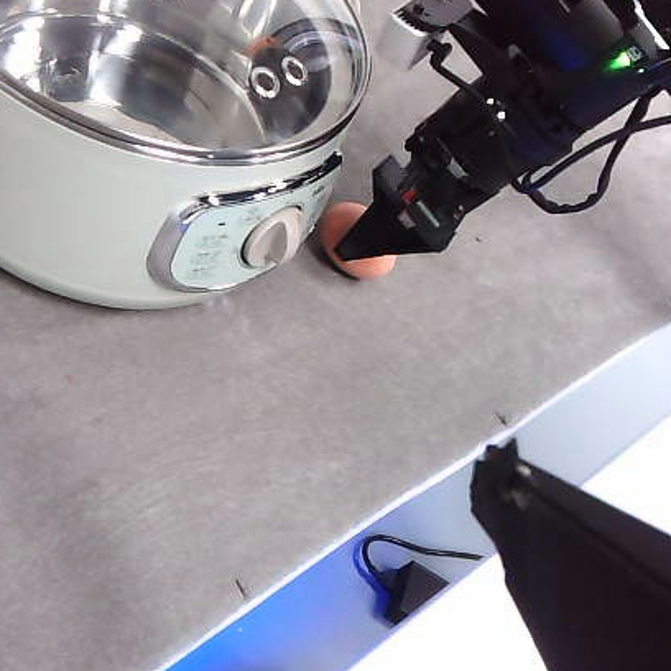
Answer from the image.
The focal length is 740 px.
Question: To reach the egg, which way would the lid need to slide across the image, right or left?
Answer: right

Question: Down or up in the picture: which way must the lid go to end up at the egg?
Answer: down

